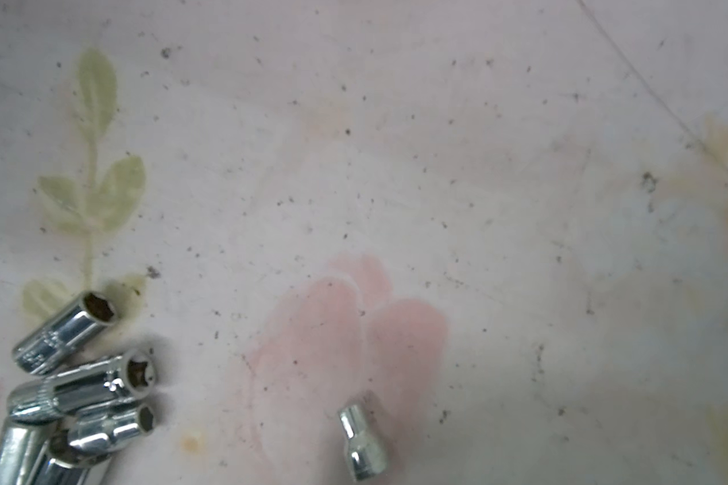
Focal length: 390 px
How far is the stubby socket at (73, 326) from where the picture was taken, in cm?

Around 10.9 centimetres.

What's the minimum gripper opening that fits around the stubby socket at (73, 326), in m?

I'd estimate 0.011 metres.

